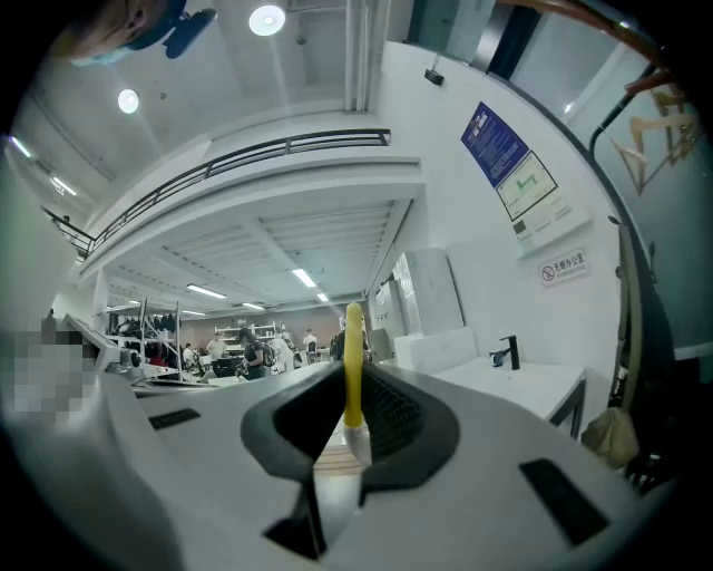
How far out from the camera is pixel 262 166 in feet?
4.455

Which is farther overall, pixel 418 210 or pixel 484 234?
pixel 418 210

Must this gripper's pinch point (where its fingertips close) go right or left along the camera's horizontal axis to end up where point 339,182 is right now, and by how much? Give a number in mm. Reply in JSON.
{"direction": "left", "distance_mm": 161}

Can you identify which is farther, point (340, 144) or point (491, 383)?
point (340, 144)

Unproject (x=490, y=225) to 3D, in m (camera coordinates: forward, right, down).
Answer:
(0.837, 0.811, -0.347)

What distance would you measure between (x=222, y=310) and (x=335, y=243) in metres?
5.375

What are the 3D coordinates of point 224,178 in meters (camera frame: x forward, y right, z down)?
(1.329, -1.392, -1.092)

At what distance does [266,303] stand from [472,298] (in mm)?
6075

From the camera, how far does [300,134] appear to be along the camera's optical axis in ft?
6.342

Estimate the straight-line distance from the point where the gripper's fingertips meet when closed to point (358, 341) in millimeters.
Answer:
16

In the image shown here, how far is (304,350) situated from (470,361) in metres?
5.407

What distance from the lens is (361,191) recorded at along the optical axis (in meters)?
1.536

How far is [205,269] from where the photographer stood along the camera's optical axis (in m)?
2.970

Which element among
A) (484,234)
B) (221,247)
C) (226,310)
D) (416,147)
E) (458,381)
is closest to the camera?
(458,381)

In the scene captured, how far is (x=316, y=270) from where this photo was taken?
3745 mm

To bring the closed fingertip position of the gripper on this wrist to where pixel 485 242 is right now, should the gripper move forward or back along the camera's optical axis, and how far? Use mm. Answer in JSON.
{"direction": "forward", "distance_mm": 799}

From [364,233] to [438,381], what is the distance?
2937 mm

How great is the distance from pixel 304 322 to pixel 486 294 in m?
5.604

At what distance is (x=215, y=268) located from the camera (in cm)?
302.8

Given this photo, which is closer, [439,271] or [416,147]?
[439,271]

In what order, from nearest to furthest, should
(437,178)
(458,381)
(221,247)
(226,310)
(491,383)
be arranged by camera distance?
(491,383)
(458,381)
(437,178)
(221,247)
(226,310)

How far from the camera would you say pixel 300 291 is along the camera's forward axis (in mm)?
5180

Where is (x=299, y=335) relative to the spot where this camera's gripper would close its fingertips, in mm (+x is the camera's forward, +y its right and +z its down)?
(5459, -2015, 1771)

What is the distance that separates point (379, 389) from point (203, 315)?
310.86 inches

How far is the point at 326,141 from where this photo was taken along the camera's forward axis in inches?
75.70

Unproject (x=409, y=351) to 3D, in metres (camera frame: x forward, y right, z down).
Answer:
(1.056, 0.351, 0.462)

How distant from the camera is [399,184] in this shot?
1.475 metres
